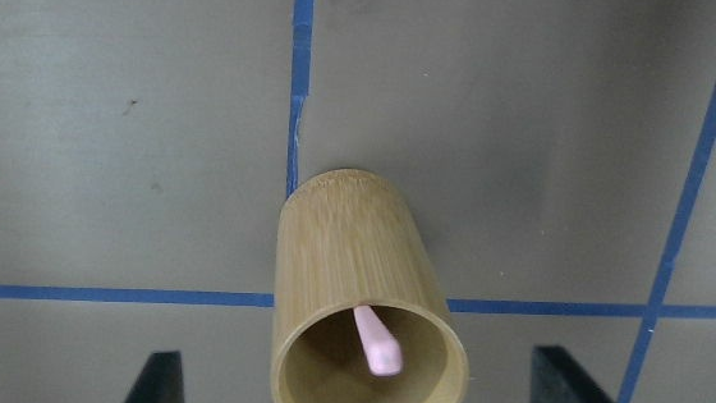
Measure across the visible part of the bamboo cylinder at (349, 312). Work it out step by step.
Physical span ≈ 7.5 cm
Edge pixels: (275, 312), (448, 312)
Span in the image = 448 − 275 = 173 px
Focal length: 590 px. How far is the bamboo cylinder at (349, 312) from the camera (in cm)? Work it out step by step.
Distance from the camera = focal length × physical span ÷ span in the image = 590 × 7.5 ÷ 173 = 25.6 cm
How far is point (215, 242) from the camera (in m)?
0.366
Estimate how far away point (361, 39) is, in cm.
32.1
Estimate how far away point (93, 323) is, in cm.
38.7
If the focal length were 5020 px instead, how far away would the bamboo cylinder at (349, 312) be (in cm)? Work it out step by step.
Distance from the camera = focal length × physical span ÷ span in the image = 5020 × 7.5 ÷ 173 = 217.6 cm
